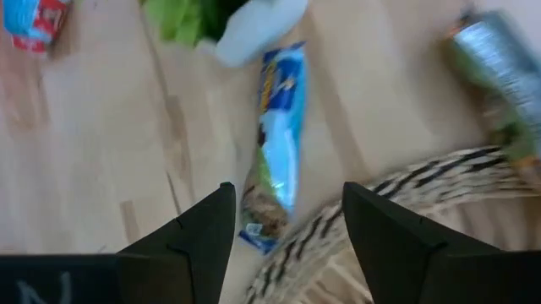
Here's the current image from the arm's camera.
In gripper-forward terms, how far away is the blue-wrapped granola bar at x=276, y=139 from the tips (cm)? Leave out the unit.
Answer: 5
